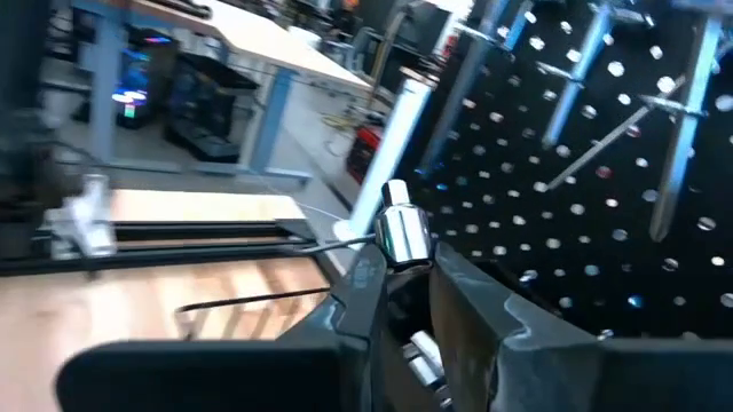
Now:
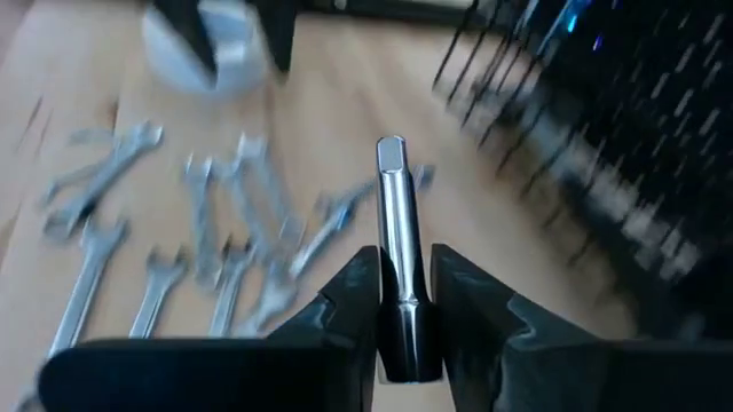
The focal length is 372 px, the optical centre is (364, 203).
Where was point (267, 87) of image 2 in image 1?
out of view
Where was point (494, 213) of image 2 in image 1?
out of view
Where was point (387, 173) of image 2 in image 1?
moved
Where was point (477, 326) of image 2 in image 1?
on the gripper
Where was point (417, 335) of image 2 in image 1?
moved
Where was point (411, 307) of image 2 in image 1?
moved
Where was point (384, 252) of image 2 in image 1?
on the gripper
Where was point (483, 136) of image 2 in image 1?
out of view
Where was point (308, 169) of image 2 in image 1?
out of view
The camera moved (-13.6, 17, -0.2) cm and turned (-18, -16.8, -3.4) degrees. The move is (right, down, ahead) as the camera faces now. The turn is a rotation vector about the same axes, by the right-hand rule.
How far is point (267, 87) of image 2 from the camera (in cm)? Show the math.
Same point in image 1: out of view, so can't triangulate
Depth ≈ 37.1 cm
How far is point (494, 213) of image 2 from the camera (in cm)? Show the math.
Same point in image 1: out of view, so can't triangulate
Depth ≈ 32.8 cm
